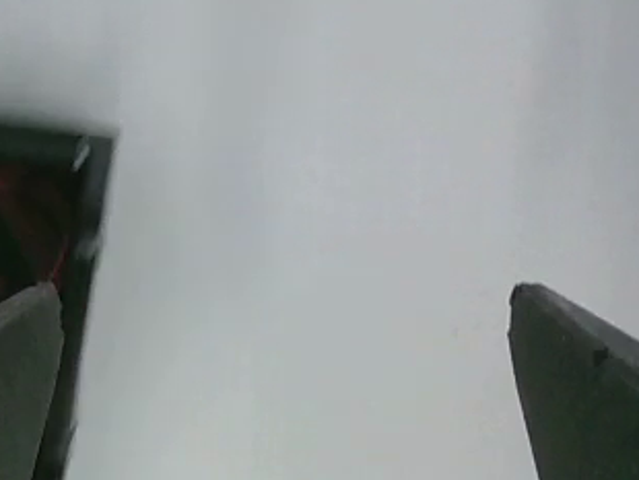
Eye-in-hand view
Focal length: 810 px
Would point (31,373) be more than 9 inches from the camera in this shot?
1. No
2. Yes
1
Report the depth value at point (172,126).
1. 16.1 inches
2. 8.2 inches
1
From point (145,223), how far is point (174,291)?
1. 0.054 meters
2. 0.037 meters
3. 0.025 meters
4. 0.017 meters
2
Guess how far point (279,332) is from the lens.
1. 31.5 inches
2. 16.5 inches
2
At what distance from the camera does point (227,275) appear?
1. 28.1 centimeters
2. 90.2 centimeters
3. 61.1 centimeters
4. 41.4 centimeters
4
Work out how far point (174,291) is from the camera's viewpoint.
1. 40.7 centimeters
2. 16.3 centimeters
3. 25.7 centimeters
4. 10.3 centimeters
1
